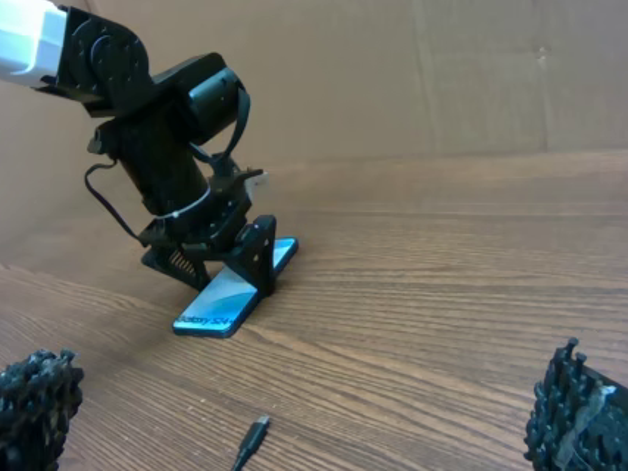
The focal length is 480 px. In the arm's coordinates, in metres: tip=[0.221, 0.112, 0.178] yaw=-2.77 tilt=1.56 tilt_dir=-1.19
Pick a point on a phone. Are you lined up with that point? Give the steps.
Phone: at (231, 296)
Spot straight below the gripper: below the image
Gap right in the image ≈ -0.140 m
Gap up in the image ≈ 0.324 m
Image right, in the arm's axes = (cos(yaw), sin(yaw)) = (cos(-2.77), sin(-2.77)) = (-0.932, -0.363)
Image up, in the arm's axes = (-sin(yaw), cos(yaw)) = (0.363, -0.932)
Move = gap right · image right + gap up · image up = -0.140 · (-0.932, -0.363) + 0.324 · (0.363, -0.932) = (0.248, -0.251) m
New position = tip + move = (0.221, 0.112) + (0.248, -0.251) = (0.469, -0.139) m
Distance to move = √(0.248² + (-0.251)²) = 0.353 m
Lined up (within 0.02 m)? 0.353 ≥ 0.02, so no
